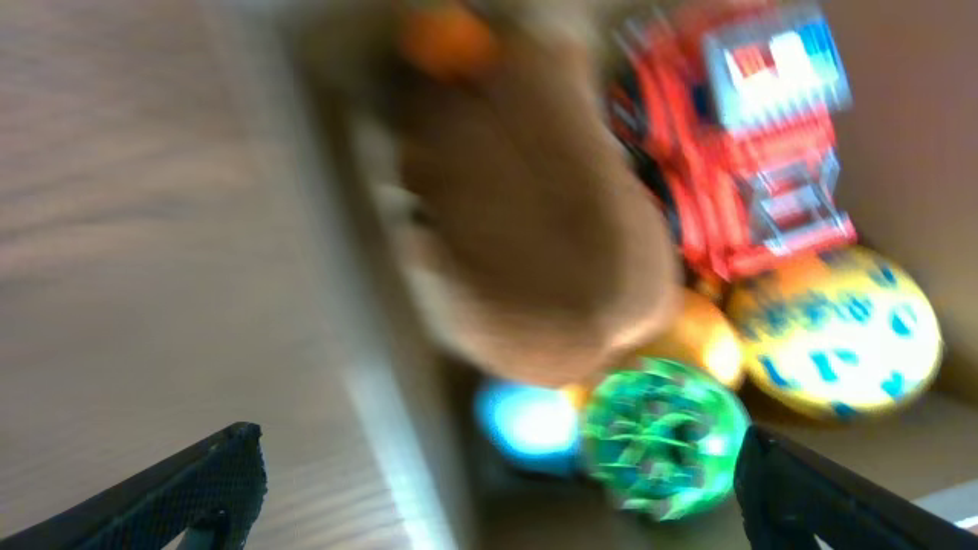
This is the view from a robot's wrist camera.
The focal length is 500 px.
Prompt: The red toy truck at <731, 89>: lateral and vertical shift needed to align the TCP?
a. left by 8.1 centimeters and up by 5.6 centimeters b. right by 8.1 centimeters and down by 5.6 centimeters c. right by 8.1 centimeters and up by 5.6 centimeters d. left by 8.1 centimeters and down by 5.6 centimeters
Response: c. right by 8.1 centimeters and up by 5.6 centimeters

Prompt: In the photo, does the yellow ball at <833, 318> appear to the left of the hand?
a. Yes b. No
Response: b. No

Prompt: Advance the TCP 4 centimeters along its approach direction: would it remain short of the red toy truck at <731, 89>?
a. No b. Yes
Response: b. Yes

Prompt: How far ahead, along the approach direction, is the yellow ball at <833, 318> from the gripper fingers?
a. 3.9 centimeters b. 7.8 centimeters c. 1.9 centimeters
Response: b. 7.8 centimeters

